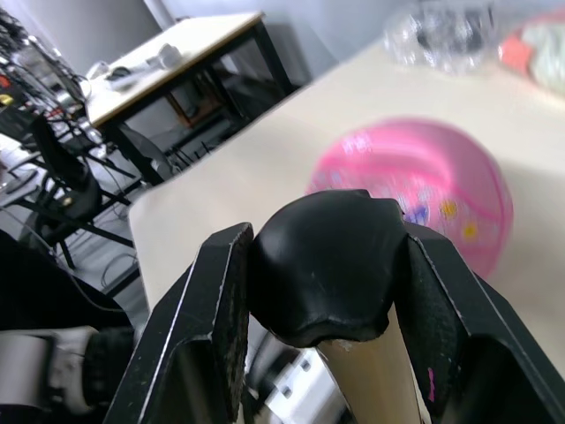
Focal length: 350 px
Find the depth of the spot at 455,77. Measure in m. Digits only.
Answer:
0.548
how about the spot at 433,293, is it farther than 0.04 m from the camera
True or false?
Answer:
True
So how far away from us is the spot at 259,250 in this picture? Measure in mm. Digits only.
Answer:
88
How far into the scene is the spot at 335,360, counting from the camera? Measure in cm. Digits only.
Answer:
9.9
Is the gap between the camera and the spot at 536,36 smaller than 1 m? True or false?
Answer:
True
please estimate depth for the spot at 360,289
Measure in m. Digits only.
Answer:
0.073
